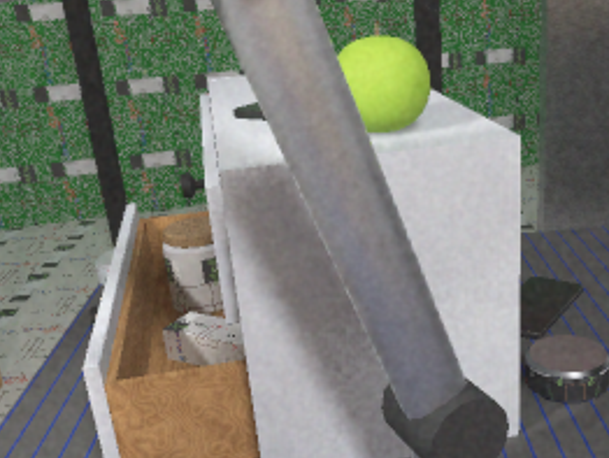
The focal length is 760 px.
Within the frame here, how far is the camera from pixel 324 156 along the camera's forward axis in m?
0.425

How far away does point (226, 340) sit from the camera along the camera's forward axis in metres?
0.803

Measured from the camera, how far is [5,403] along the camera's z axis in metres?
2.437

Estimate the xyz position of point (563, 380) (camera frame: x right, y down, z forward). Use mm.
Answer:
(248, 145, 699)

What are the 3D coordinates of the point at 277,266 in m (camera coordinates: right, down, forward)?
(-0.018, 0.029, 0.591)

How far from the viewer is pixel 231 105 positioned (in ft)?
2.686

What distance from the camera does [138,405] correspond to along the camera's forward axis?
0.638 metres

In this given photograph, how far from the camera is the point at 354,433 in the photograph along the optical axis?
25.51 inches

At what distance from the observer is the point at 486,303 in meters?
0.626

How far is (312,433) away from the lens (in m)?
0.642

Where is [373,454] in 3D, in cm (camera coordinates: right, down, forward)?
(6.1, 19.7, 65.7)

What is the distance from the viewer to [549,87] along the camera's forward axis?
8.740ft
